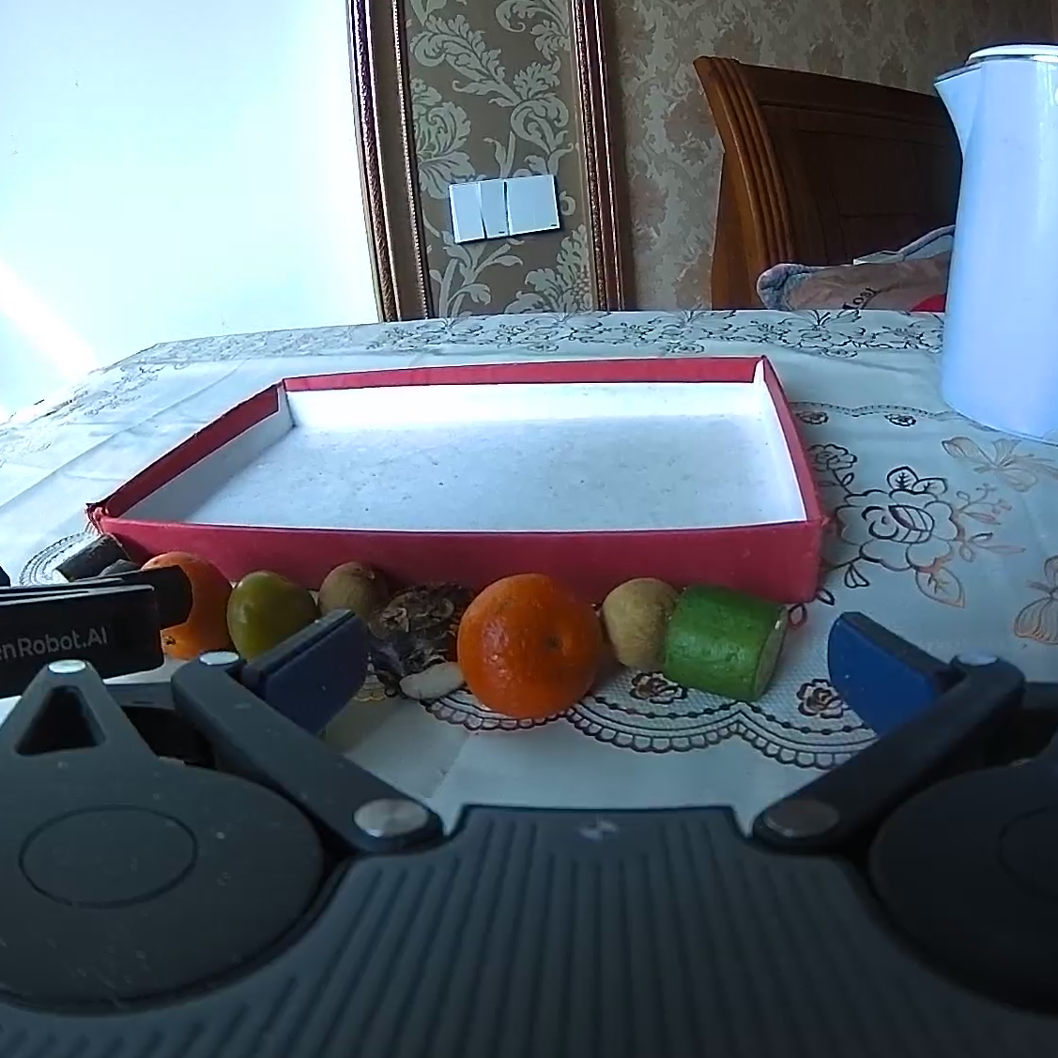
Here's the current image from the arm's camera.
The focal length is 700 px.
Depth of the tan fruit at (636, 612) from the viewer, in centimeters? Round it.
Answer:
20cm
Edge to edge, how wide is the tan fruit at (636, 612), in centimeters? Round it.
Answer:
2cm
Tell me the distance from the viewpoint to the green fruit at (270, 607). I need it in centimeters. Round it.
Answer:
22cm
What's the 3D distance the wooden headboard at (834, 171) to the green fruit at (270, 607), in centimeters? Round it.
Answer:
134cm
